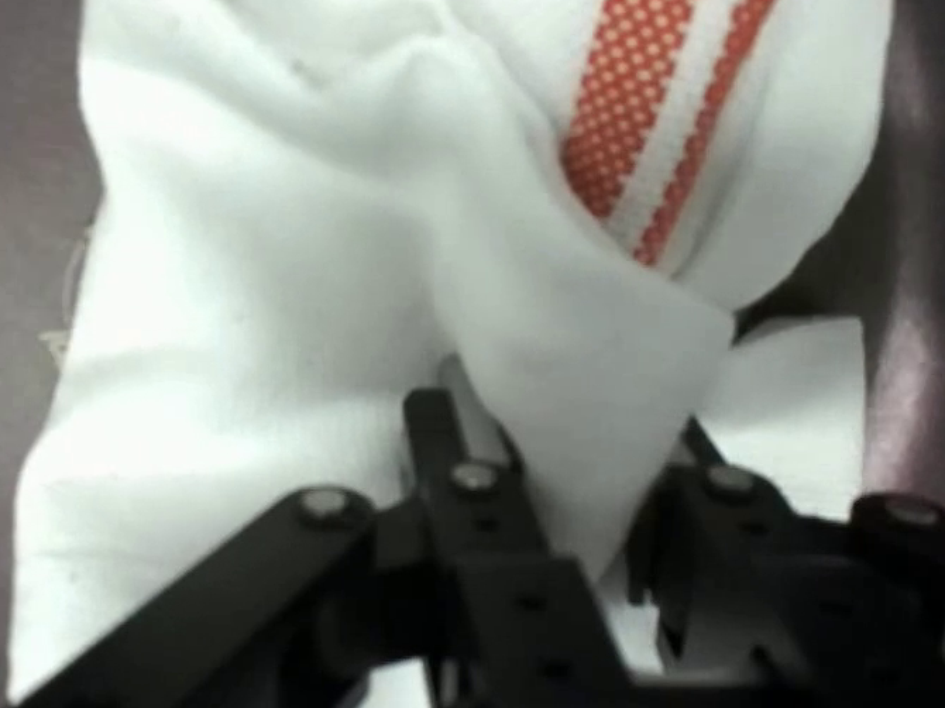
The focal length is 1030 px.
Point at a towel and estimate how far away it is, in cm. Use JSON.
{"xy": [478, 86], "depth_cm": 13.5}
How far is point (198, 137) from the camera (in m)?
0.146
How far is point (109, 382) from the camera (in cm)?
15.5
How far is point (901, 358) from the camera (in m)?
0.183
